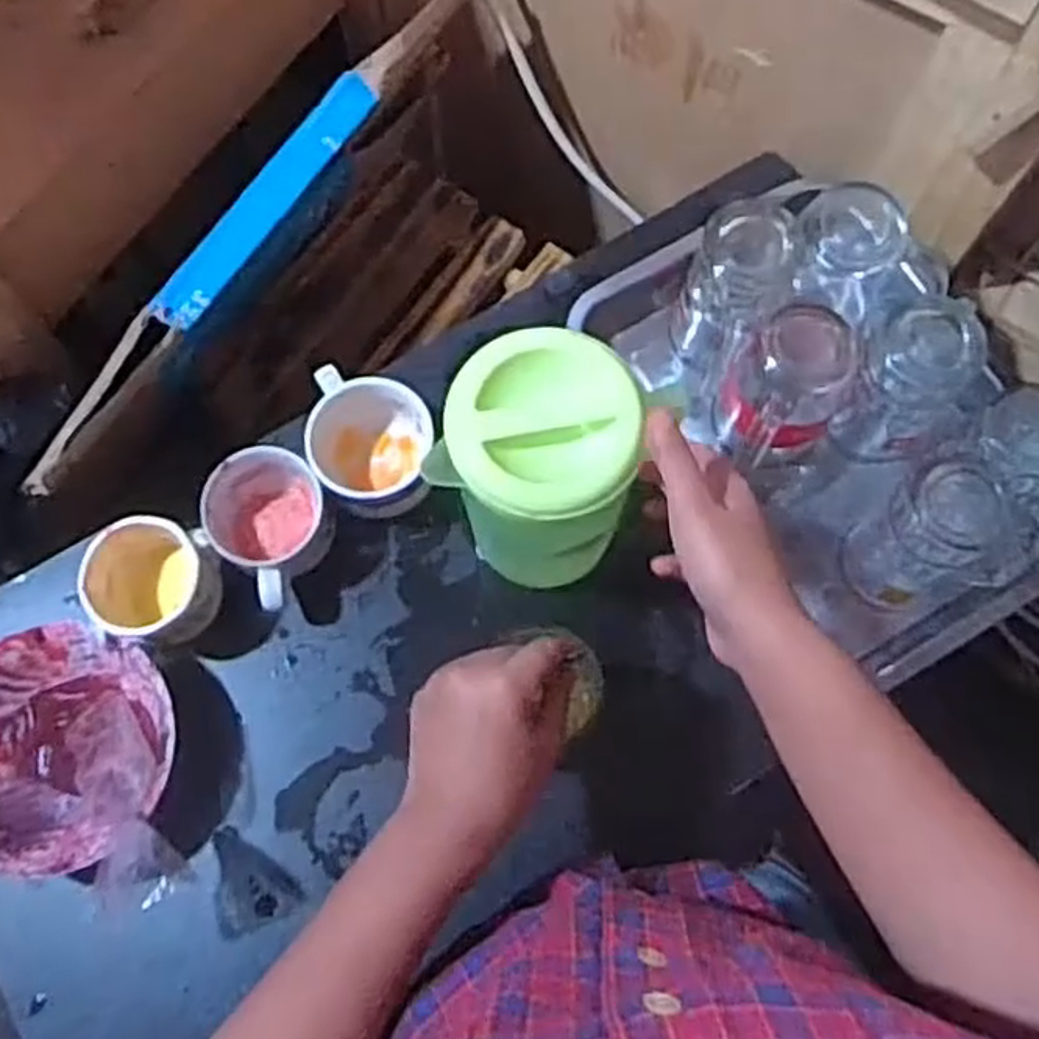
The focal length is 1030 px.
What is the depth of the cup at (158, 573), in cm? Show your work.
Endpoints: (77, 580), (222, 580)
Physical span ~ 9.9 cm
Span in the image = 222 - 77 = 145 px
Depth = focal length * physical span / span in the image = 1030 * 9.9 / 145 = 70.3 cm
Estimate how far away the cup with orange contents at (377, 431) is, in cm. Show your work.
Endpoints: (369, 376), (369, 518)
Physical span ~ 10.1 cm
Span in the image = 518 - 376 = 142 px
Depth = focal length * physical span / span in the image = 1030 * 10.1 / 142 = 73.3 cm
